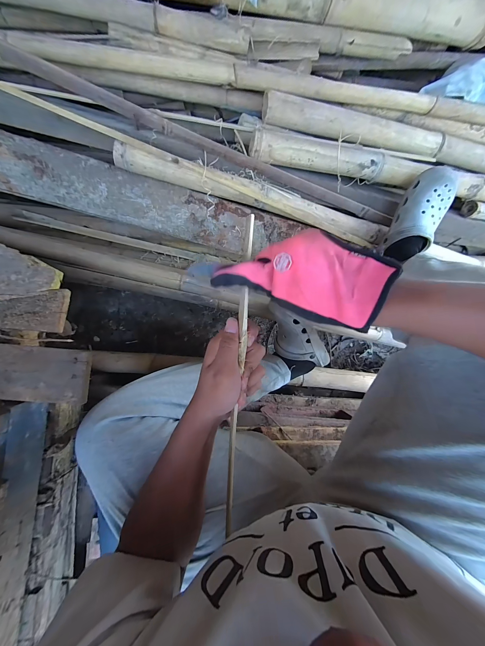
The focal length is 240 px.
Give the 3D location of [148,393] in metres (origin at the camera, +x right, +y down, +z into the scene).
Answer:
(-0.166, 0.124, 0.418)

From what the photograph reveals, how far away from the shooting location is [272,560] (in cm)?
20.9

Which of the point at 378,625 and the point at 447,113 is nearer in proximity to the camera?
the point at 378,625

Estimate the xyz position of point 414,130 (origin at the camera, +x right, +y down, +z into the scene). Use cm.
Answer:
(44.2, -49.5, 60.7)

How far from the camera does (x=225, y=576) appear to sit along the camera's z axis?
227 mm

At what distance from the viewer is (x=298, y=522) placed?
0.815 feet

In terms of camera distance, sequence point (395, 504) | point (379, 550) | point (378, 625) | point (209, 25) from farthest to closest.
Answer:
point (209, 25) → point (395, 504) → point (379, 550) → point (378, 625)

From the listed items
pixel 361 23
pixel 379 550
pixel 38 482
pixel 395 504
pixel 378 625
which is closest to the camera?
pixel 378 625

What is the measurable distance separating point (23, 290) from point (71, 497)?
49.6 cm

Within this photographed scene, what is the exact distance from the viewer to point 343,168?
0.564 metres

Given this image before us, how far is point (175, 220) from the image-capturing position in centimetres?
59.2

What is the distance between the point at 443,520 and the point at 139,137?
824mm

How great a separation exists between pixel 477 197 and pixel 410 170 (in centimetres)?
24.6

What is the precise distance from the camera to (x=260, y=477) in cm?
39.2

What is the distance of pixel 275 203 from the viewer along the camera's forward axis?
56.0 centimetres

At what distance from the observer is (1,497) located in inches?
12.19

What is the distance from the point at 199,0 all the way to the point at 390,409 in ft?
3.050

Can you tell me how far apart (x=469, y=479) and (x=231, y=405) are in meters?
0.291

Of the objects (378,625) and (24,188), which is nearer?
(378,625)

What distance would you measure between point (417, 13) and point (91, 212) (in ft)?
3.016

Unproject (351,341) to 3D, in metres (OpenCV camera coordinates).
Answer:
(0.451, 0.076, 0.976)

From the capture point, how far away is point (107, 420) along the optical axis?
1.216 feet

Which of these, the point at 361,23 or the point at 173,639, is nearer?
the point at 173,639
